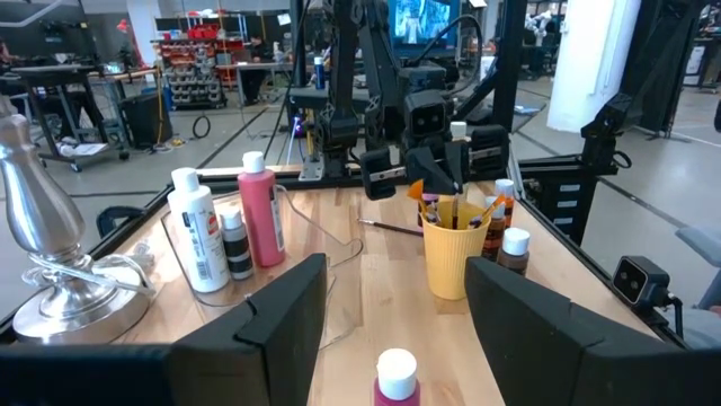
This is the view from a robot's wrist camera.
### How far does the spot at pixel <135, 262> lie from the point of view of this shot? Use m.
It's roughly 0.556 metres from the lens.

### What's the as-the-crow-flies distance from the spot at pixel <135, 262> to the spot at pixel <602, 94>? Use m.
Estimated: 4.116 metres.

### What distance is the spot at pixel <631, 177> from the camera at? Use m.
Looks like 2.893 metres.

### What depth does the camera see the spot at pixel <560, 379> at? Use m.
0.064 metres from the camera.

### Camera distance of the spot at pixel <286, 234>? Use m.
Approximately 0.654 metres.

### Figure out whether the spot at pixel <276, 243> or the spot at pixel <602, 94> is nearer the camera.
The spot at pixel <276, 243> is nearer the lens.

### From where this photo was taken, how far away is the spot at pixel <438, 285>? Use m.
Depth: 0.471 metres.

